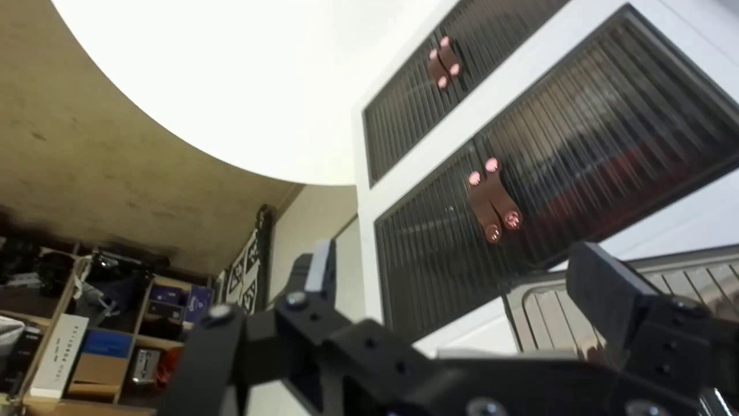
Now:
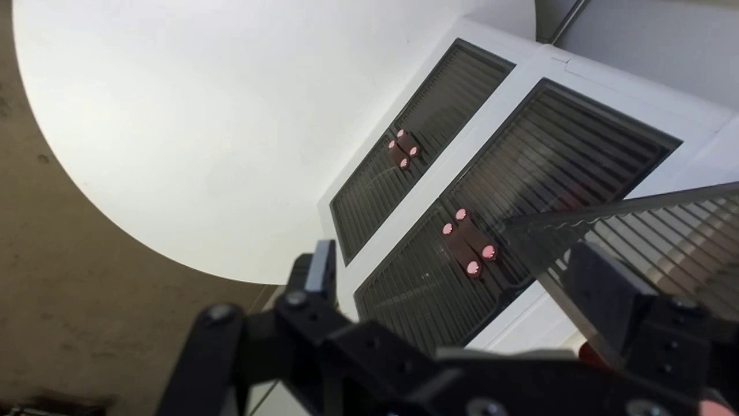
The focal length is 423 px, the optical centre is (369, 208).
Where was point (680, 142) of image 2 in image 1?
out of view
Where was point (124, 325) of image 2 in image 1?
[178, 190]
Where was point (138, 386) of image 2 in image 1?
[195, 242]
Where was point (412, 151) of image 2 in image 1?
[453, 69]
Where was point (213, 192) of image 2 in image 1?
[242, 88]
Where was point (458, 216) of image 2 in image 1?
[488, 166]
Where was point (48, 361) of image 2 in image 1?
[117, 215]
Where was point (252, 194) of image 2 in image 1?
[282, 92]
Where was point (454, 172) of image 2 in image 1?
[495, 108]
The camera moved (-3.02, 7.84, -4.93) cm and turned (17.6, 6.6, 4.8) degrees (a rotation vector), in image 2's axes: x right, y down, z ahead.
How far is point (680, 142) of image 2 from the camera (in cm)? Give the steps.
Same point in image 1: out of view, so can't triangulate
Estimated depth ≈ 34.9 cm
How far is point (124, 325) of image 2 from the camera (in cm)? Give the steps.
Same point in image 1: (178, 190)
Lens distortion: small
Without the rotation = (178, 190) rotated by (-17.6, -6.6, -4.8) degrees = (111, 346)
Shift in y = 346 - 325 = 21 px
Pixels from centre = 346 - 208 = 138 px
Depth = (focal length * move down - pixels from centre * move ahead) / shift = (423 * 7.84 - 138 * (-4.93)) / 21 = (3316.32 - (-680.34)) / 21 = 3996.66 / 21 = 190.3 cm
